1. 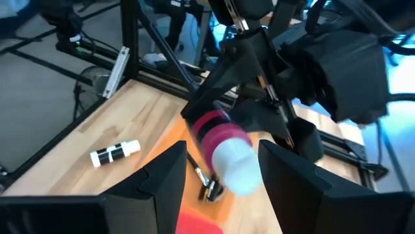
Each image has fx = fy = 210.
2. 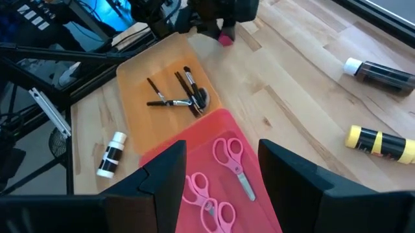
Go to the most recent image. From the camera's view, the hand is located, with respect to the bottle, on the left.
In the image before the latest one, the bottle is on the left.
